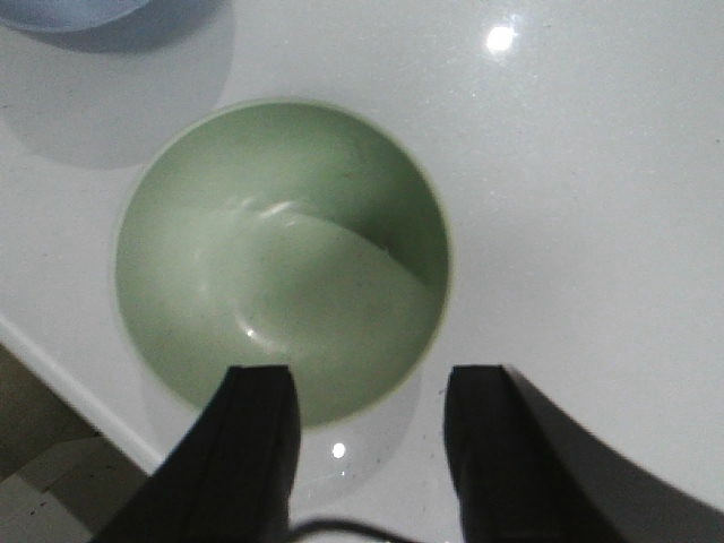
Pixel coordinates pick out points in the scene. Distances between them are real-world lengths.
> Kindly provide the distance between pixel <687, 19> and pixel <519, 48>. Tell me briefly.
About 8.3 cm apart.
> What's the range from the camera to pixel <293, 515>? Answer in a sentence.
I'd estimate 25.7 cm.
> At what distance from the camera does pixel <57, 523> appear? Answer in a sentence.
I'd say 62.6 cm.
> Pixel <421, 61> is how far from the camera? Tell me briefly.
Looks like 28.6 cm.
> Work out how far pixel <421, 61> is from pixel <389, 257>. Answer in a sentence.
My estimate is 10.6 cm.
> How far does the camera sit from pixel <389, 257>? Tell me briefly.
Somewhere near 25.8 cm.
